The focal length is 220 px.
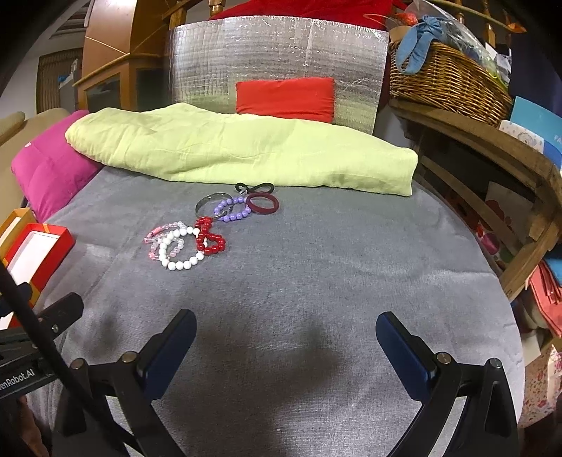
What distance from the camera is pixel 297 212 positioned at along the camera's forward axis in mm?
328

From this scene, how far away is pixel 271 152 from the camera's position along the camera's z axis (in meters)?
0.40

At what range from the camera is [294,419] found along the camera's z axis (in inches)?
4.88

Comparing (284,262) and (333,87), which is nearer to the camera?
(284,262)

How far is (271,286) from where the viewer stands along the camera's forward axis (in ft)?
0.72

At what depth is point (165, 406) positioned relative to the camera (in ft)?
0.39

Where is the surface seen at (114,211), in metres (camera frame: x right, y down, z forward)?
(-0.317, -0.069, 0.308)

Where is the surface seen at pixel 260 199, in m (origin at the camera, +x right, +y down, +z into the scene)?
(-0.040, -0.080, 0.351)

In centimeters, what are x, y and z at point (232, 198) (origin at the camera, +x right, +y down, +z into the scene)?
(-8.3, -7.8, 32.9)

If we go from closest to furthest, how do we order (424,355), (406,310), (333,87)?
(424,355), (406,310), (333,87)

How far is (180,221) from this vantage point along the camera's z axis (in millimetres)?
293

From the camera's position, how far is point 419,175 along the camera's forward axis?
2.862 ft

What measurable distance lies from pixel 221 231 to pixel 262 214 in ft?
0.23

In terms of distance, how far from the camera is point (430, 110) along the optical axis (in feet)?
1.43

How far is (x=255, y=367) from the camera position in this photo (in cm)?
15.6

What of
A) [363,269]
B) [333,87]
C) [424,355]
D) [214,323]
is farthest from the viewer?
[333,87]

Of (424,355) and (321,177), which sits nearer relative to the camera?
(424,355)

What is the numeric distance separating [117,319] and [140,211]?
212mm

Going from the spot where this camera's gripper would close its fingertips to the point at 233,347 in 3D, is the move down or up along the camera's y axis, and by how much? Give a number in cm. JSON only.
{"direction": "down", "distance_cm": 4.8}

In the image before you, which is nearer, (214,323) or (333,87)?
(214,323)

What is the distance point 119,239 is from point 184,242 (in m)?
0.12

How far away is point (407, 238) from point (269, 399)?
299 millimetres

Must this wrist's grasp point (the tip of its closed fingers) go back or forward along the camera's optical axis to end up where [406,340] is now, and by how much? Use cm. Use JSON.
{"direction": "back", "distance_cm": 5.5}

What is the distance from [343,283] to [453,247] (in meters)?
0.25

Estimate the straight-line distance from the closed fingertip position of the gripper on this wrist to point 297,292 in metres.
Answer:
0.09

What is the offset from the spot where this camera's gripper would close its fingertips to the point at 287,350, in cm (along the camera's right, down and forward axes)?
(0.2, 5.1, 4.0)

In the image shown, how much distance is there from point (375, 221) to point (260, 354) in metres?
0.27
